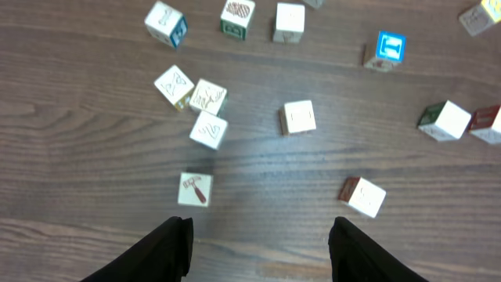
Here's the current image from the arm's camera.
> Claim one: the brown-sided cube located at [362, 195] sits left of the hammer-print cube located at [194, 189]. Claim two: the brown-sided cube located at [362, 195] sits right of the hammer-print cube located at [194, 189]. Which claim is true, the second claim or the first claim?
Options: the second claim | the first claim
the second claim
> Coming at the hammer-print cube located at [194, 189] from the side opposite the gripper: is that from the right or left in the image?
Options: left | right
left
